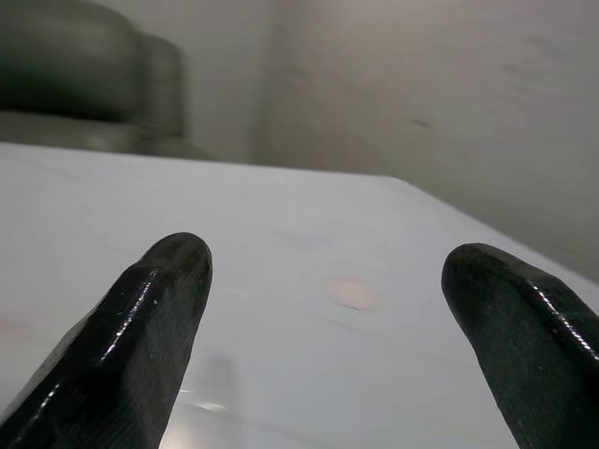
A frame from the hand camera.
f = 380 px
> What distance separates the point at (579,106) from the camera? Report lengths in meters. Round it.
0.77
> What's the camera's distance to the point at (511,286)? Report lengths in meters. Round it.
0.07
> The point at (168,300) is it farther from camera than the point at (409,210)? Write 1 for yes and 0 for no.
0
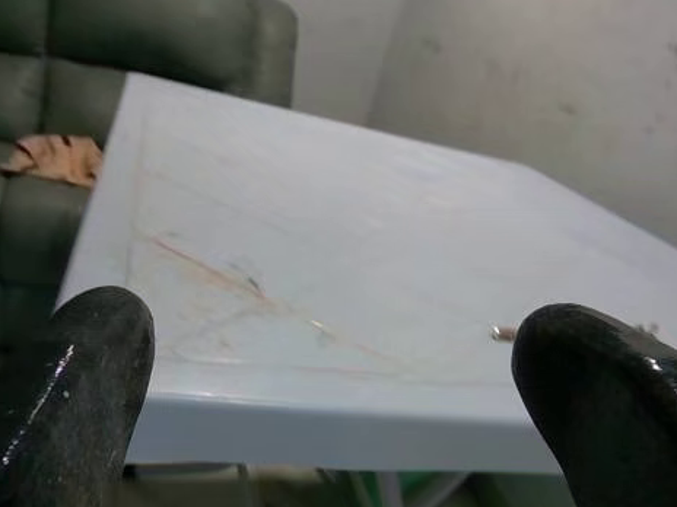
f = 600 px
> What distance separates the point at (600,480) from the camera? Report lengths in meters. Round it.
0.08
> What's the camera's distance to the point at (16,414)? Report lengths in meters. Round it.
0.06
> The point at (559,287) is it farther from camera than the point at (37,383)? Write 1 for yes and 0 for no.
1
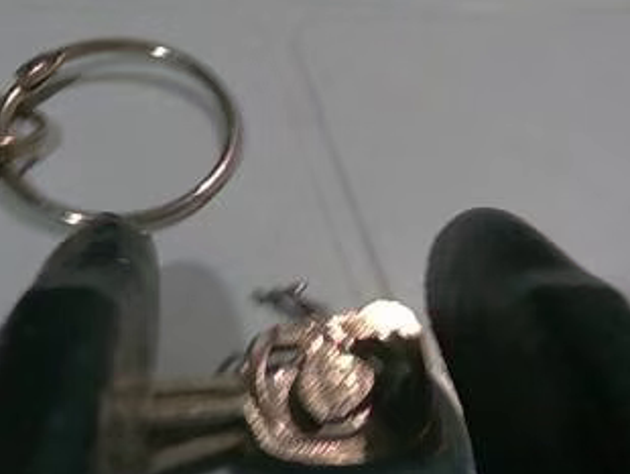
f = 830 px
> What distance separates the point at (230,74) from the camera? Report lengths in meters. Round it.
0.15
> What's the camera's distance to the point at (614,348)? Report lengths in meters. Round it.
0.07
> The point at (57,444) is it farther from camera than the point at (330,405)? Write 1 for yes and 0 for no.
0
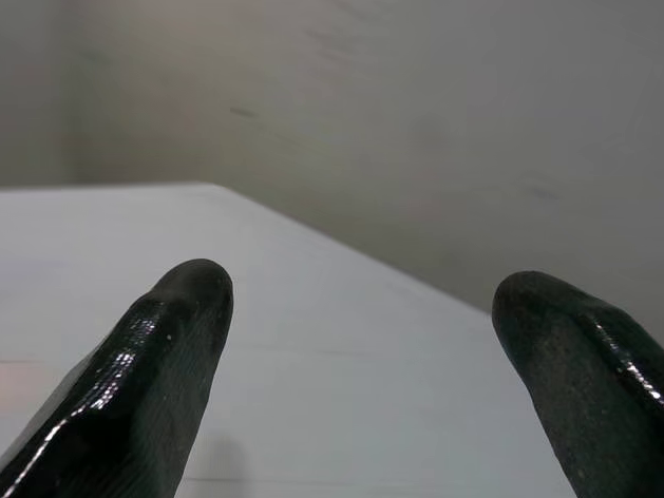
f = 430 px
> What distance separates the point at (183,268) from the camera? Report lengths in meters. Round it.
0.09
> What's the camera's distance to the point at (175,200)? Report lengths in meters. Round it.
0.72
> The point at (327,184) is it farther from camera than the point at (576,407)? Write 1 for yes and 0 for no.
1
